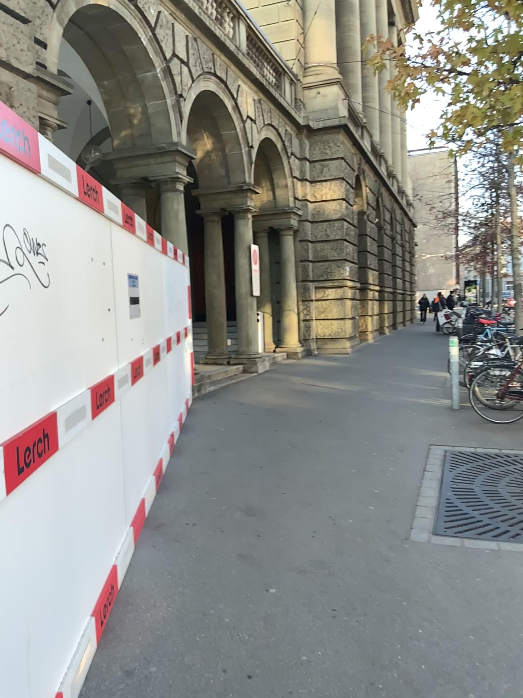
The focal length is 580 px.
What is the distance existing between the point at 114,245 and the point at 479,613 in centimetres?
269

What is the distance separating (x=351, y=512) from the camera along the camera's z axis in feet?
13.3

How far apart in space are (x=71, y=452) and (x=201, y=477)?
2672mm

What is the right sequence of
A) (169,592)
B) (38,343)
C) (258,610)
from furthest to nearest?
1. (169,592)
2. (258,610)
3. (38,343)

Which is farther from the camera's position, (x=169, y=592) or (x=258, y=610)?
(x=169, y=592)

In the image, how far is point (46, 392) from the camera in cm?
202

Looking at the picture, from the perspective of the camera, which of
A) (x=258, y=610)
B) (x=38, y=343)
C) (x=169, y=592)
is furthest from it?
(x=169, y=592)

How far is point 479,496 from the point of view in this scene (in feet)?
14.2

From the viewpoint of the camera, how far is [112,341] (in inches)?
124

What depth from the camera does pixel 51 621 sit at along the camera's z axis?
6.67 ft

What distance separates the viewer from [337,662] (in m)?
2.42

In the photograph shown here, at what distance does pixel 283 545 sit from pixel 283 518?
0.42m

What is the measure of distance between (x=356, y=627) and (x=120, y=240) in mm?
2453

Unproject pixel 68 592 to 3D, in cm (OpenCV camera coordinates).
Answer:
(-74, 96, 223)

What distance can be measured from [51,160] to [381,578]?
260 centimetres

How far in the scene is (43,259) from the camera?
2.02 meters

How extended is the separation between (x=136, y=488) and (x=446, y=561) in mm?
2045

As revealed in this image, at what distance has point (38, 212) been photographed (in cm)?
198

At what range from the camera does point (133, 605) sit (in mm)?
2883

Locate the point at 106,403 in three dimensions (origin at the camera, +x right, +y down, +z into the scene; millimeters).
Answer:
(-784, 316, 2959)

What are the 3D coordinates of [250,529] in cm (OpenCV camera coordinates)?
(-6, 123, 380)
